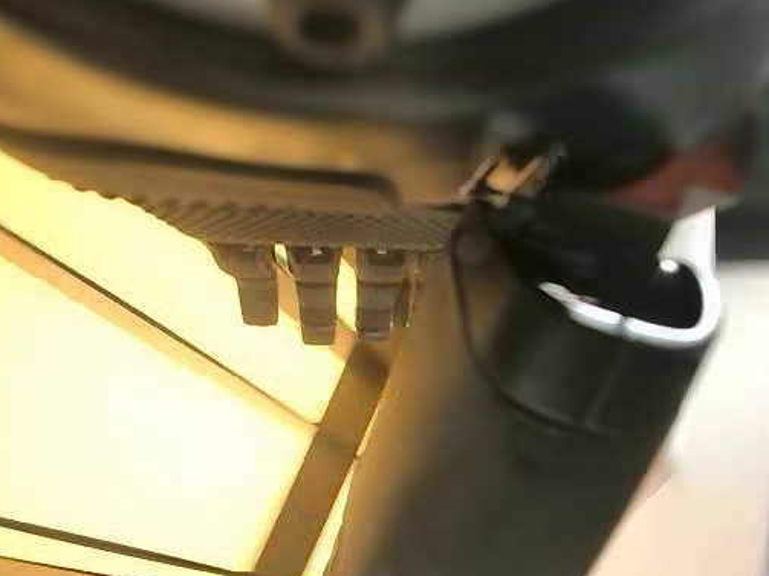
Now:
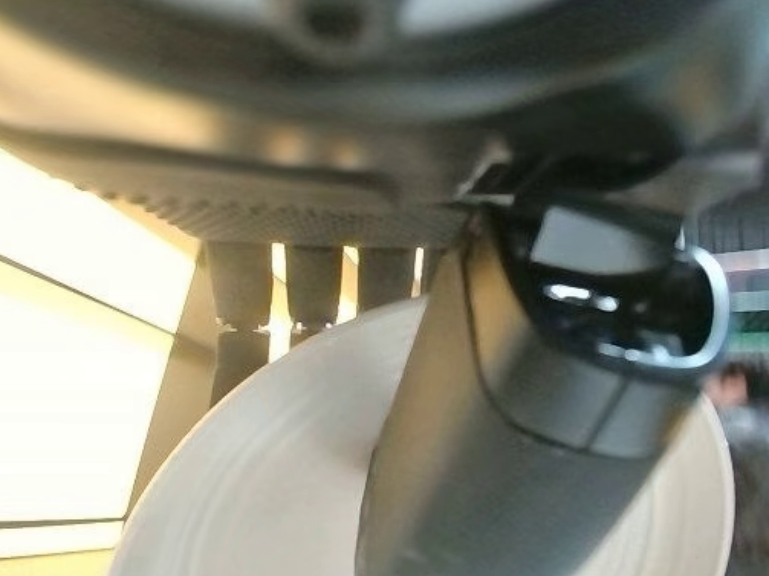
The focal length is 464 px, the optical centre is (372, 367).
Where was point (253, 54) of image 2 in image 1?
on the gripper
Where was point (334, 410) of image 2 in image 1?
hidden
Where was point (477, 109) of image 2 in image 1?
on the gripper
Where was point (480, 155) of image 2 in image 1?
on the gripper
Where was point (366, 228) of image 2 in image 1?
on the gripper
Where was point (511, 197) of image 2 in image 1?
on the gripper
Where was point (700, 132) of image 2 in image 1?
on the gripper
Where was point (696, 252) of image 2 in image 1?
on the gripper
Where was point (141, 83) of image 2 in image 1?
on the gripper
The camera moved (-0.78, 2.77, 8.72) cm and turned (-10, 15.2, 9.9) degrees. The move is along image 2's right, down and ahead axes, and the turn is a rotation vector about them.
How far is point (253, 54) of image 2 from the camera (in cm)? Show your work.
Match in image 1: it moves with the camera, so can't triangulate
Depth ~ 4.4 cm
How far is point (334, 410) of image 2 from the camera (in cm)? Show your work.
Match in image 1: hidden, so can't triangulate
Depth ~ 10.6 cm
